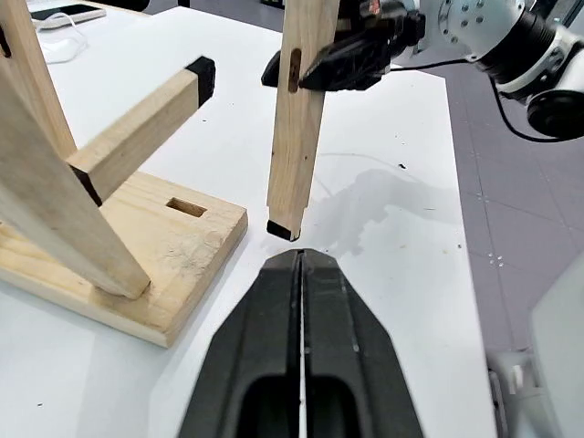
[INFO] depth reading for pixel (378, 135) (cm): 42.9
[INFO] depth of pixel (412, 359) (cm): 22.1
[INFO] pixel (207, 172) to pixel (378, 135) dist (cm): 26.6
[INFO] direct distance pixel (52, 20)–pixel (563, 87) (cm): 81.8
[INFO] pixel (52, 20) or pixel (207, 172) farther away: pixel (52, 20)
[INFO] depth of pixel (563, 87) (cm): 26.2
[INFO] est. distance pixel (452, 213) to pixel (218, 255) (cm): 27.9
